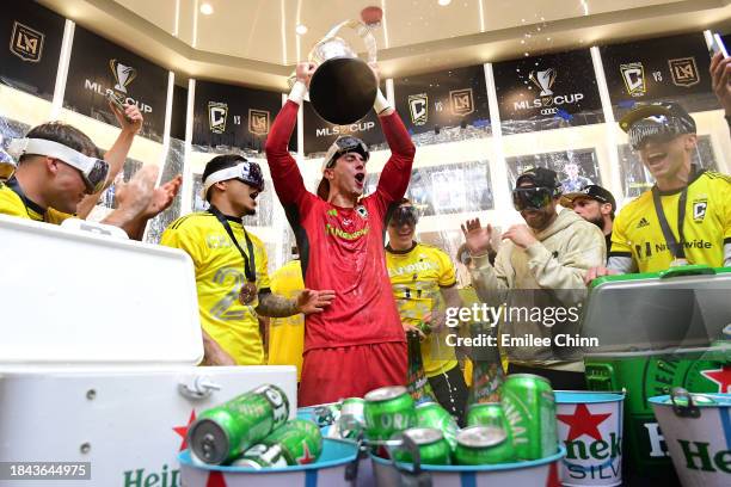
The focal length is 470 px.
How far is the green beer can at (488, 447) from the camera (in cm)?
43.2
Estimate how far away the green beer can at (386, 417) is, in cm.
49.0
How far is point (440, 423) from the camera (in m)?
0.526
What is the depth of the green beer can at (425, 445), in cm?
42.9
